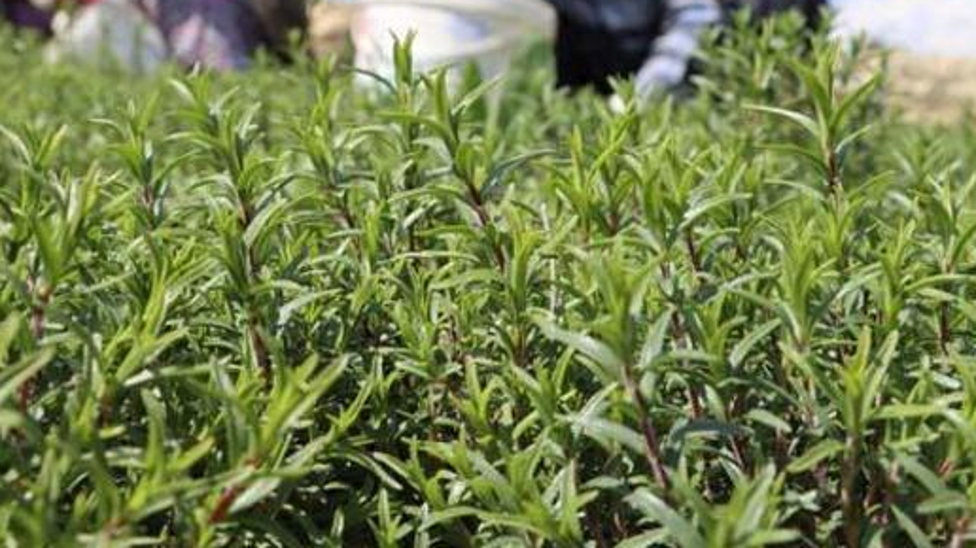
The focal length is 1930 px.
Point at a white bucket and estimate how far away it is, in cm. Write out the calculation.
Location: (445, 21)
Endpoints: (354, 21), (555, 23)
Apparent size = √((555 − 354)² + (23 − 21)²) = 201 px
Actual size ≈ 32.5 cm
Distance = focal length × actual size ÷ apparent size = 1930 × 32.5 ÷ 201 = 312.1 cm
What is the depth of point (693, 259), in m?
1.636
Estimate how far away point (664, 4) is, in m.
3.460
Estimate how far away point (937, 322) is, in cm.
164.3
